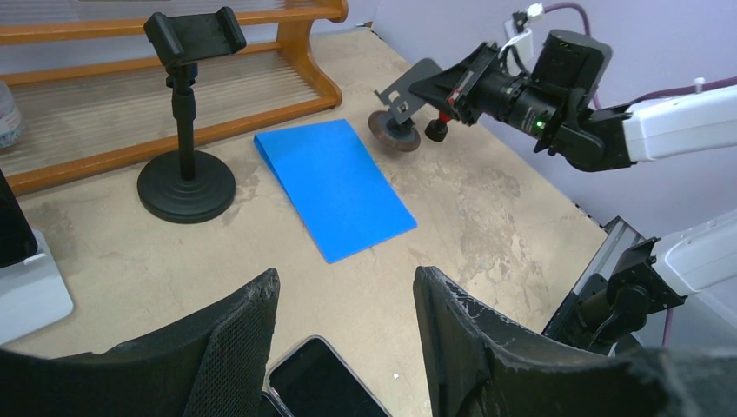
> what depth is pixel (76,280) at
Around 36.8 cm
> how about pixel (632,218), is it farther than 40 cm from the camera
Yep
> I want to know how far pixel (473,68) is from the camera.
Around 48.5 cm
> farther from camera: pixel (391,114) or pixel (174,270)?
Pixel (391,114)
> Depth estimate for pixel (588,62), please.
Around 38.8 cm
